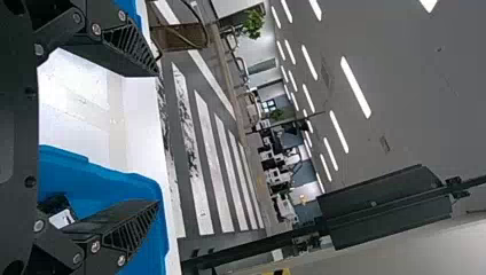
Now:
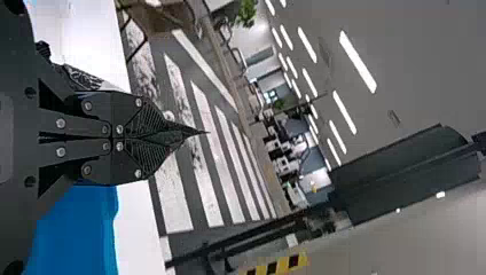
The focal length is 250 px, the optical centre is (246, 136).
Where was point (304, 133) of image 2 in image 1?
[298, 146]
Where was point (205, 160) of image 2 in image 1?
[201, 169]
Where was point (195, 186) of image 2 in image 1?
[190, 194]
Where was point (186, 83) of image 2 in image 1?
[189, 91]
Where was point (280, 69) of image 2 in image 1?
[281, 80]
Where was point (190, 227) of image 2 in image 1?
[183, 235]
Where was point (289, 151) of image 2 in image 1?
[282, 163]
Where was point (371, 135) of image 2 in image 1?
[362, 157]
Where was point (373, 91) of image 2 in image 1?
[367, 116]
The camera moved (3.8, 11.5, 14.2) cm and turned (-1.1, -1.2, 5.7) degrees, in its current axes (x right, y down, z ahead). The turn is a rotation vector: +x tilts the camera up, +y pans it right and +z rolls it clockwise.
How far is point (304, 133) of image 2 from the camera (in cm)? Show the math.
Match in image 1: (298, 146)
Lens distortion: small
Corrected for the turn = (298, 146) rotated by (1.1, 1.2, -5.7) degrees = (304, 136)
Shift in y = 136 − 133 = 3 px, too small to triangulate
Estimated depth ≈ 825.1 cm
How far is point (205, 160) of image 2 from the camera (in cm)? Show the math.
Match in image 1: (201, 169)
Lens distortion: small
Corrected for the turn = (201, 169) rotated by (1.1, 1.2, -5.7) degrees = (210, 168)
Shift in y = 168 − 160 = 8 px, too small to triangulate
Estimated depth ≈ 308.1 cm
